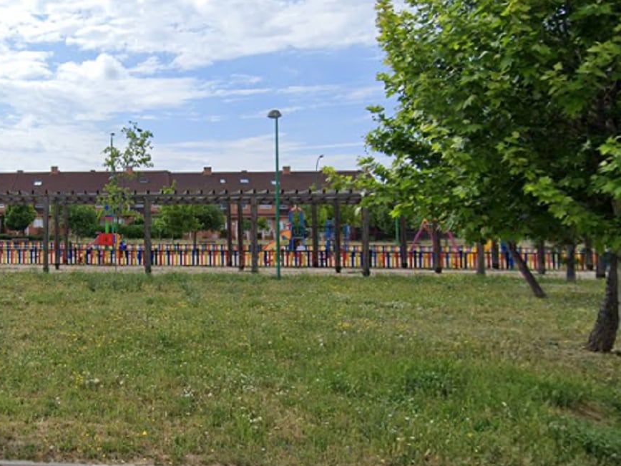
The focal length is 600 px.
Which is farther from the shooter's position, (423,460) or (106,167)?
(106,167)

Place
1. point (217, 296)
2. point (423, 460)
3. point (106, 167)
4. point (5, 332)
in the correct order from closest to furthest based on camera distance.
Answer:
point (423, 460)
point (5, 332)
point (217, 296)
point (106, 167)

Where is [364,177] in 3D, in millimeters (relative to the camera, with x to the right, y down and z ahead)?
(553, -638, 6927)

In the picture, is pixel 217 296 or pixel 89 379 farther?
pixel 217 296

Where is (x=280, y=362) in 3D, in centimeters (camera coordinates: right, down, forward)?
(-45, 170, 813)

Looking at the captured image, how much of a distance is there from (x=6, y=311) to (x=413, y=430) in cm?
917

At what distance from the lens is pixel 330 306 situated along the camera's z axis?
1394 centimetres

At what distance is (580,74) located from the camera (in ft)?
17.0

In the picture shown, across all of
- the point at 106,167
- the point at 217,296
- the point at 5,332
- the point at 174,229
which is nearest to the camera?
the point at 5,332

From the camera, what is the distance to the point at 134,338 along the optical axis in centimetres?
920

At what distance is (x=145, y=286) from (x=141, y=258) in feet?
48.8

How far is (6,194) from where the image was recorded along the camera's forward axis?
907 inches

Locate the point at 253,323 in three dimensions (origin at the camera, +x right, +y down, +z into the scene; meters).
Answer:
(-1.10, 1.62, 11.05)

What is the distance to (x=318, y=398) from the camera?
21.7 feet

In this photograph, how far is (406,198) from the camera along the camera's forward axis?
21.2ft

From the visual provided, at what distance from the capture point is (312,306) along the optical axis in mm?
13702

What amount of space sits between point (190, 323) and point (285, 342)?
7.52 feet

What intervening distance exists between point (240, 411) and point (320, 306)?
7.96 metres

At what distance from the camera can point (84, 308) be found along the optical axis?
12.2 meters

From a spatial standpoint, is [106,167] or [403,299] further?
[106,167]

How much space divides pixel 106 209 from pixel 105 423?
24.0 meters

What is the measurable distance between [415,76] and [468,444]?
3.37 m

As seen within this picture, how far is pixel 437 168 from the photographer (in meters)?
6.26
